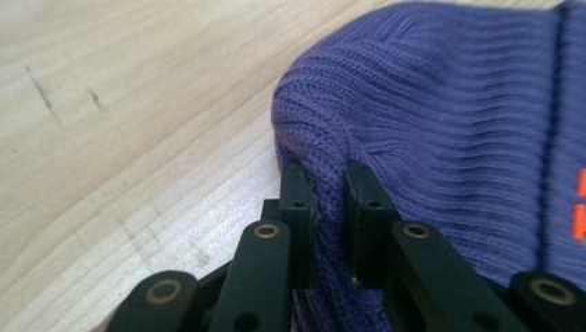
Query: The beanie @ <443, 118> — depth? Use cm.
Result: Measured from the camera, the beanie @ <443, 118> is 16.4 centimetres away.
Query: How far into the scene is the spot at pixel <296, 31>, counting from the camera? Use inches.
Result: The spot at pixel <296, 31> sits 6.8 inches from the camera.
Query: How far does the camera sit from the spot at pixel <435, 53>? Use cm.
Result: The estimated depth of the spot at pixel <435, 53> from the camera is 15.9 centimetres.
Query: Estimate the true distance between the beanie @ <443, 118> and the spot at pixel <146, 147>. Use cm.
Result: From the beanie @ <443, 118> to the spot at pixel <146, 147> it is 15.8 centimetres.
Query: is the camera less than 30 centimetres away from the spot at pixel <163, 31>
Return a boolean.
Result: True
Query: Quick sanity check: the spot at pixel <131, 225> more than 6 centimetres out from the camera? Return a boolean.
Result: True
